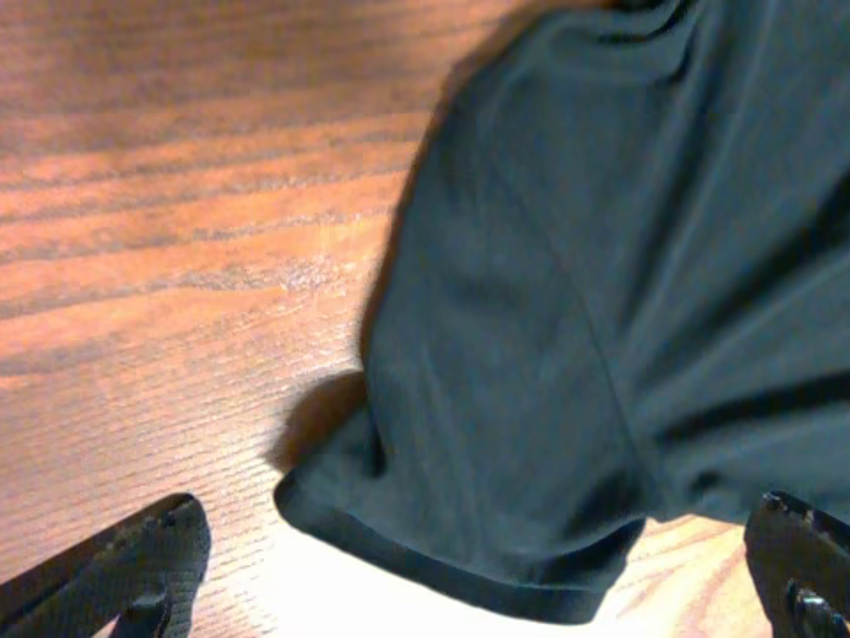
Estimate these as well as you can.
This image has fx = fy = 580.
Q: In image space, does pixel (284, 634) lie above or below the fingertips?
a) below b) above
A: a
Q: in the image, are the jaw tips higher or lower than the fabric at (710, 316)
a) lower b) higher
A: a
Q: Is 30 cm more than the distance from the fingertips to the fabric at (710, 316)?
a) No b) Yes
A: b
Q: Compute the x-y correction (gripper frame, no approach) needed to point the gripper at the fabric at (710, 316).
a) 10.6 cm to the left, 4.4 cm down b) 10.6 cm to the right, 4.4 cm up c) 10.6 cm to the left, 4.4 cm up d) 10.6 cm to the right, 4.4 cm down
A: d
